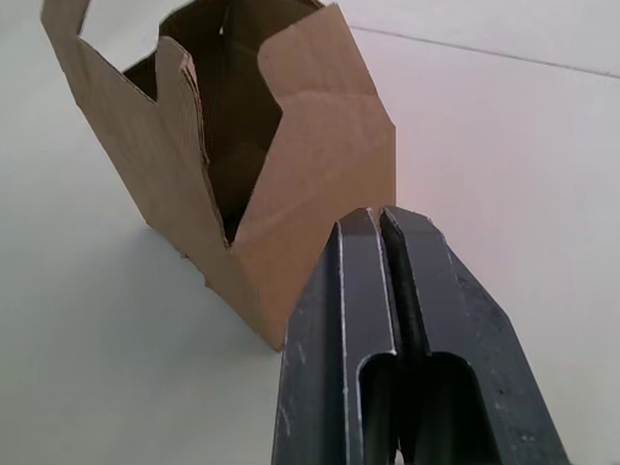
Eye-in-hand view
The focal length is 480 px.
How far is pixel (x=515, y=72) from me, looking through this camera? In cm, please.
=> Depth: 26.8 centimeters.
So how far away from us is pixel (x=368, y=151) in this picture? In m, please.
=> Roughly 0.152 meters from the viewpoint.
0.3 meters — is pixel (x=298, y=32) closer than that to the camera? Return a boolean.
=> true
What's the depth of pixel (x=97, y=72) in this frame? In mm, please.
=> About 154 millimeters from the camera.
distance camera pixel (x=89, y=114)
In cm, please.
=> 18.4 centimeters from the camera.
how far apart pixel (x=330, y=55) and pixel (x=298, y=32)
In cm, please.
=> 1.2 centimeters
